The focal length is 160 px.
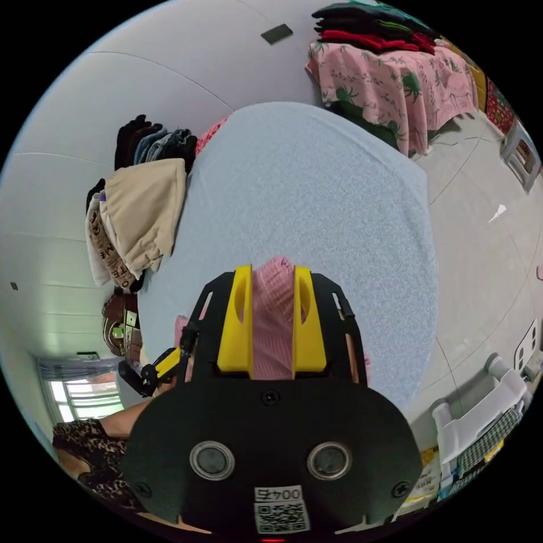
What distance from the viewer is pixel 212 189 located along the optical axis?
0.36 m

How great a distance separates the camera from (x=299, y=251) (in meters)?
0.23

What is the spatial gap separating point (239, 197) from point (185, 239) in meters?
0.22

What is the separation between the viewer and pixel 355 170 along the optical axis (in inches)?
7.34

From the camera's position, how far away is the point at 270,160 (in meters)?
0.27

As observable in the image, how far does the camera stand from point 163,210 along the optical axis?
445mm

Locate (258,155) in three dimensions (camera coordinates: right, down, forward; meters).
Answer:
(-0.028, -0.242, 0.288)

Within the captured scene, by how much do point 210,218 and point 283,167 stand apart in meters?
0.21

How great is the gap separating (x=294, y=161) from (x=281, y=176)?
3.6 cm

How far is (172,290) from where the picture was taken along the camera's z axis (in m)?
0.46

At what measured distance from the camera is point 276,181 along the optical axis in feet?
0.85

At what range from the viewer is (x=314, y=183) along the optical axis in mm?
221

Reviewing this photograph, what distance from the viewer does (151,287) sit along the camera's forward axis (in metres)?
0.61

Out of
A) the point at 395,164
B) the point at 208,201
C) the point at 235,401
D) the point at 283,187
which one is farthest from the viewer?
the point at 208,201

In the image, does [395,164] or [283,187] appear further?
[283,187]

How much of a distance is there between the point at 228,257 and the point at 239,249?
0.100 ft

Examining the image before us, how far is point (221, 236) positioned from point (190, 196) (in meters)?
0.23

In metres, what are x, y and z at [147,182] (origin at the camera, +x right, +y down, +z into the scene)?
(-0.388, -0.280, 0.371)

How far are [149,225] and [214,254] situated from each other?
1.131ft

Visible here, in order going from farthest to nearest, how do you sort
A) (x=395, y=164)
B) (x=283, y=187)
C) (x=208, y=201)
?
(x=208, y=201) → (x=283, y=187) → (x=395, y=164)

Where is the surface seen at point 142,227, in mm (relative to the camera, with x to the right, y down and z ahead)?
(-445, -153, 440)

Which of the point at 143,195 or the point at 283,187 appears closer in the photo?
the point at 283,187

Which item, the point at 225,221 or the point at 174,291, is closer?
the point at 225,221
